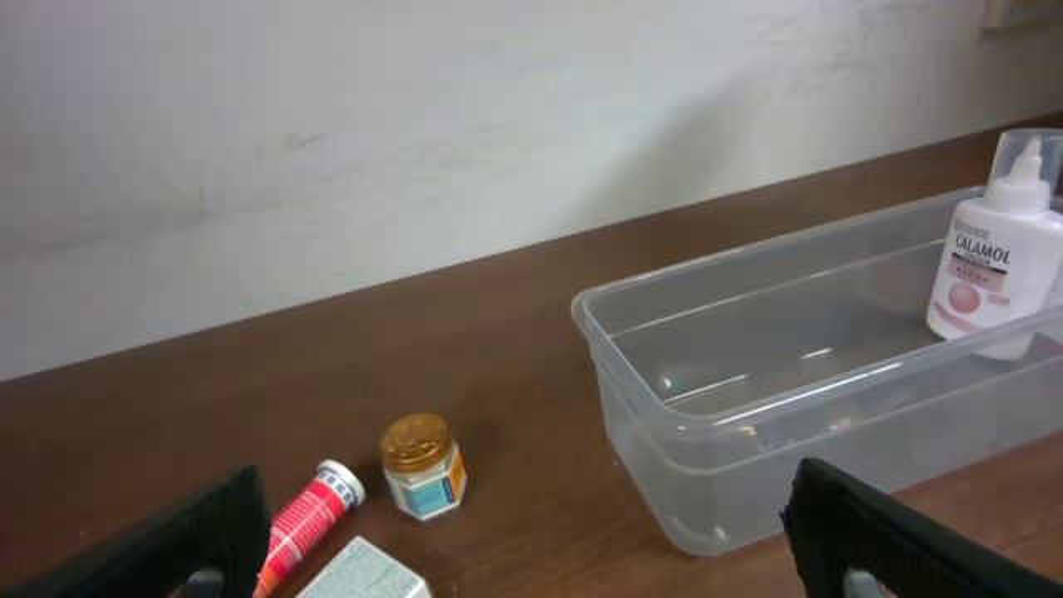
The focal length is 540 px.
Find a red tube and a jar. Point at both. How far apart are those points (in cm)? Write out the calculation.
Red tube: at (334, 492), depth ~ 30.8 cm
Jar: at (419, 447), depth ~ 29.5 cm
Offset across the image ~ 6.0 cm
Depth offset = 30.8 - 29.5 = 1.3 cm
Total distance = sqrt(offset across the image**2 + depth offset**2) = sqrt(6.0**2 + 1.3**2) = 6.1 cm
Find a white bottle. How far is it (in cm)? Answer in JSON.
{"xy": [1002, 256], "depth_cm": 32.9}
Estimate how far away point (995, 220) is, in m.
0.330
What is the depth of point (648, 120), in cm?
63.5
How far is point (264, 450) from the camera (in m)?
0.392
